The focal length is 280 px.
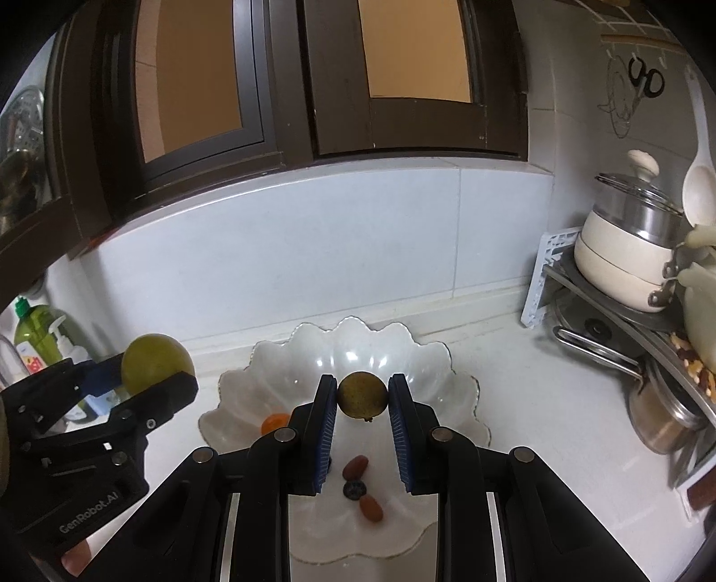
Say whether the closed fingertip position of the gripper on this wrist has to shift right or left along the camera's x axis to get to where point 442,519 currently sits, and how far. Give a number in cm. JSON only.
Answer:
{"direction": "right", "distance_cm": 1.8}

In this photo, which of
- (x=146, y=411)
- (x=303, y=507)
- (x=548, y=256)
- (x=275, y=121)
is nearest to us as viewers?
(x=146, y=411)

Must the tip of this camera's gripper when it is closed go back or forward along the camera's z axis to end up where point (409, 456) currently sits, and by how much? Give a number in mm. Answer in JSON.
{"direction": "back", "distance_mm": 57}

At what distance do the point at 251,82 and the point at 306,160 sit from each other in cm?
18.1

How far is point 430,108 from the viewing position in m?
0.301

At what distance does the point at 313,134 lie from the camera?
0.303m

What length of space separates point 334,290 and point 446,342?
0.181 metres

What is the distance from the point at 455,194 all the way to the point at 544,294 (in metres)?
0.206

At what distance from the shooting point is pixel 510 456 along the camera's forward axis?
2.50 inches

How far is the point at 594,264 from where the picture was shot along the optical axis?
9.62 inches

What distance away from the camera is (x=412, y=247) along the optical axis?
0.348 m

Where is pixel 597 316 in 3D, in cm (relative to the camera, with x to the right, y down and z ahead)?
(40.6, 1.5, 34.8)

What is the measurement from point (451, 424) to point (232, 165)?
45.2 cm

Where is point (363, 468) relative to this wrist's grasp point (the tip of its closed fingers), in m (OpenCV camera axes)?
(0.000, 0.119, 0.106)

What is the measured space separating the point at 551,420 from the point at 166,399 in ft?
1.221

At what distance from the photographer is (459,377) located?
26.4 centimetres

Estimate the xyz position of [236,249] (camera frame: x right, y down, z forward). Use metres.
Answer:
(-0.150, -0.069, 0.299)

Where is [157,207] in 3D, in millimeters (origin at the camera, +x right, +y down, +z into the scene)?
(-286, -139, 288)

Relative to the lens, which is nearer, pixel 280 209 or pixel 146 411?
pixel 146 411

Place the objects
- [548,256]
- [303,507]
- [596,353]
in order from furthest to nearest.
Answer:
1. [548,256]
2. [596,353]
3. [303,507]

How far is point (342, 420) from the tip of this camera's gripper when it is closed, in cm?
19.2

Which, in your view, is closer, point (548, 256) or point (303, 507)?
point (303, 507)

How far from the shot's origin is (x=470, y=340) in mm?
392

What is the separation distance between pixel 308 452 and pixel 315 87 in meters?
0.371

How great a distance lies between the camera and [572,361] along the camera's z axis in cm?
32.6

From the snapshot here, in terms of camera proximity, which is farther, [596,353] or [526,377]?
[526,377]

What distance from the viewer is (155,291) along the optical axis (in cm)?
29.8
